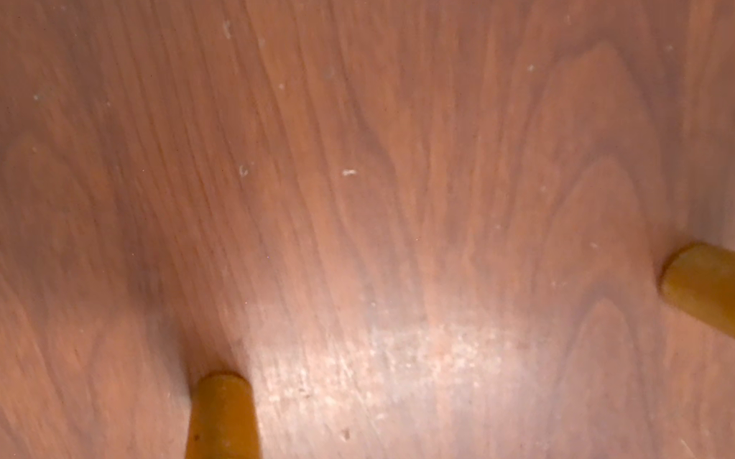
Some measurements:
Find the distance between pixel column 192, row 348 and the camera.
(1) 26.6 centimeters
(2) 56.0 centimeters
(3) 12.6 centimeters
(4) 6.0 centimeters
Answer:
(3)
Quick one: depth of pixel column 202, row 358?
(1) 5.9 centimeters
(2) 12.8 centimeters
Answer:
(2)
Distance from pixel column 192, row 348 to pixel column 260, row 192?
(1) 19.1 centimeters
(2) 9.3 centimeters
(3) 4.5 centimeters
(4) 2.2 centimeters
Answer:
(3)
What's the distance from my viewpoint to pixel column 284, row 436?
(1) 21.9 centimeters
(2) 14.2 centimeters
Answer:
(2)
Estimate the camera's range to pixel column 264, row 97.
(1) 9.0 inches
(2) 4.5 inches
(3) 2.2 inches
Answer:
(2)
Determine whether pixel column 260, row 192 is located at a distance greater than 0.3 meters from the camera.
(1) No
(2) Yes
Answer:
(1)
